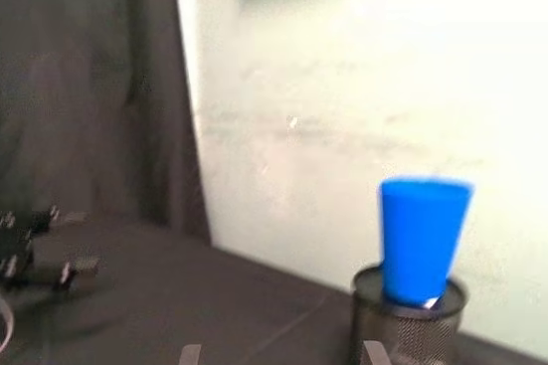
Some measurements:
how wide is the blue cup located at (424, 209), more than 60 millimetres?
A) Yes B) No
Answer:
B)
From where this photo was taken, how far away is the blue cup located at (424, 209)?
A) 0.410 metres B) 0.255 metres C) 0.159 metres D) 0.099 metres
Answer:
B)
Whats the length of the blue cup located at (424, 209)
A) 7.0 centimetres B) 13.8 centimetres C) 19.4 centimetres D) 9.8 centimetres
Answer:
D)
